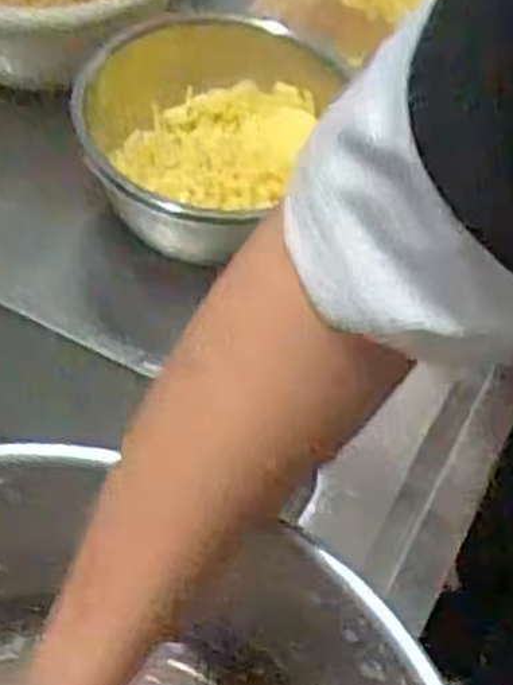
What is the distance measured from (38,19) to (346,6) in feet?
0.982

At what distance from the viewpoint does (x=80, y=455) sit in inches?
16.88

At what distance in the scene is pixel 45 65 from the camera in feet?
2.620

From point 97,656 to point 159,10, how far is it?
0.553 meters

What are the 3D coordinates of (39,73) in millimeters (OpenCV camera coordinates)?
(-177, -213, 808)

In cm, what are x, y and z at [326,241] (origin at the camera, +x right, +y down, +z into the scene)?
(2.1, -3.0, 31.0)

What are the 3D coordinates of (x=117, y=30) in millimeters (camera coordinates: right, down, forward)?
(-107, -231, 771)

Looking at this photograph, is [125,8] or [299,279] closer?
[299,279]

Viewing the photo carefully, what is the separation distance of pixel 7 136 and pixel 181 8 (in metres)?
0.171

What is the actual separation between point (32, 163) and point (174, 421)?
525 millimetres

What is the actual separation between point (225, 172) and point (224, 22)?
116mm

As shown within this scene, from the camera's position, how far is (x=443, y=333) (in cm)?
30.6

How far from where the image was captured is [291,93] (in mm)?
792

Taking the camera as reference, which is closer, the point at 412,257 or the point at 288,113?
the point at 412,257

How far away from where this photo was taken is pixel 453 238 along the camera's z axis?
0.285 meters

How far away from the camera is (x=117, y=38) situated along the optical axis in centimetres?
77.3

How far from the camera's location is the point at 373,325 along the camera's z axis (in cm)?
31.0

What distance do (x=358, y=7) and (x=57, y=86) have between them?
0.952 feet

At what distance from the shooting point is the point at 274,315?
32.1 cm

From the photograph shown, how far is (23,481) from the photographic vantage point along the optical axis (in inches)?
17.31
